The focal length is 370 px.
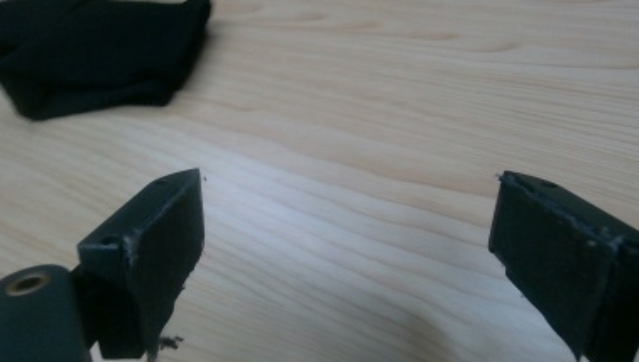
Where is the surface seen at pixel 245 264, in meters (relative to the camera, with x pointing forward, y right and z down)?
(0.143, -0.029, 0.033)

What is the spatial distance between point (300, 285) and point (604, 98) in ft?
0.566

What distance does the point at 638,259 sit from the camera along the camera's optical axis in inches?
2.43

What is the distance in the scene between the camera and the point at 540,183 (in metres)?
0.086

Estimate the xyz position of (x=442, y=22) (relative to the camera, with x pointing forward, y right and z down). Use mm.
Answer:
(229, 77, -99)

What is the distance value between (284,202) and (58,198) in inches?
4.30

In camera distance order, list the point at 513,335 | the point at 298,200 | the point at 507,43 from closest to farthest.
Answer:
the point at 513,335 → the point at 298,200 → the point at 507,43

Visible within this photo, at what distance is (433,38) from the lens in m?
0.220

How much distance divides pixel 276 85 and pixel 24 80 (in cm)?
14.0

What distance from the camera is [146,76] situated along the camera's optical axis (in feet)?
0.664

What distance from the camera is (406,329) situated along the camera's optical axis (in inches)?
4.94

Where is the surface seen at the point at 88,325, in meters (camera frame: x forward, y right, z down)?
(0.065, -0.041, 0.026)

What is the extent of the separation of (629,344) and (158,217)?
3.54 inches

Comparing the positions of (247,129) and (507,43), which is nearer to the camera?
(247,129)

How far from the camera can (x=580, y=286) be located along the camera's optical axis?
0.069 m

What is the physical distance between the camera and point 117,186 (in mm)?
171

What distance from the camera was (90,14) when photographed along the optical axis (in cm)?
21.9

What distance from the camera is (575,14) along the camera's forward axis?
0.224 meters

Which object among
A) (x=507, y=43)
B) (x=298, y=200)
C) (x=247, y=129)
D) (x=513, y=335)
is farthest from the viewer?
(x=507, y=43)

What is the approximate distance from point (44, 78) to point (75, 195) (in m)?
0.080

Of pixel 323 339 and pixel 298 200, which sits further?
pixel 298 200

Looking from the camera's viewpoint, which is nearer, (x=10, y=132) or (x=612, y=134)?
(x=612, y=134)
